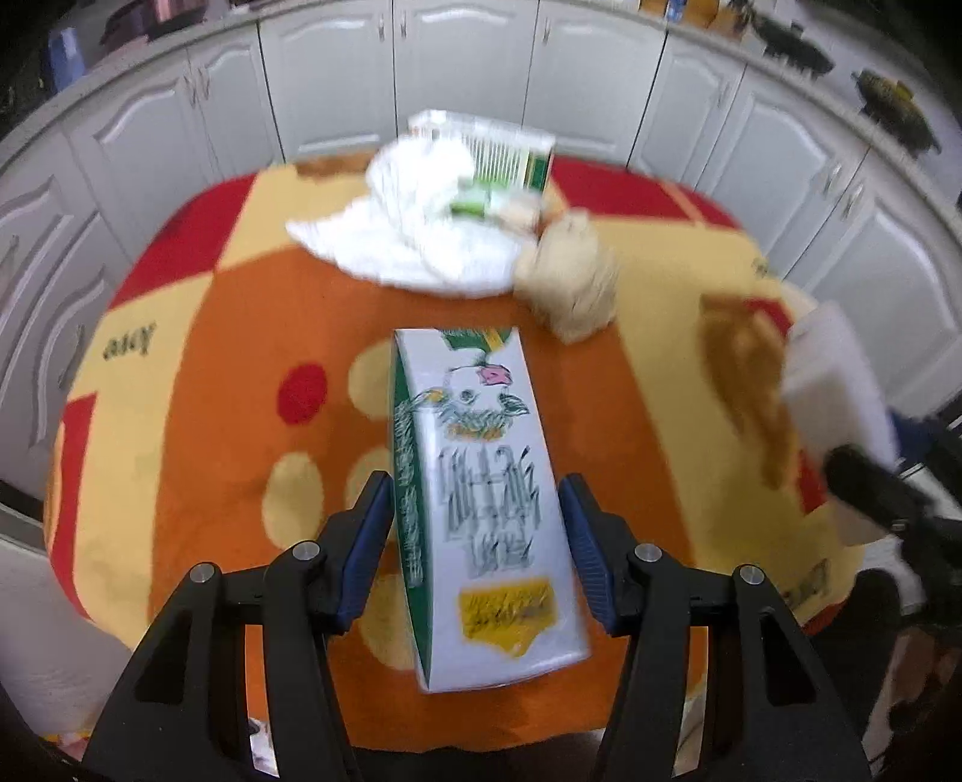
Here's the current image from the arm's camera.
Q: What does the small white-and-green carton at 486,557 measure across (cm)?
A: 4.7
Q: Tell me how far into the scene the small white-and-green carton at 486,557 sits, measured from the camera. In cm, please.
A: 9.0
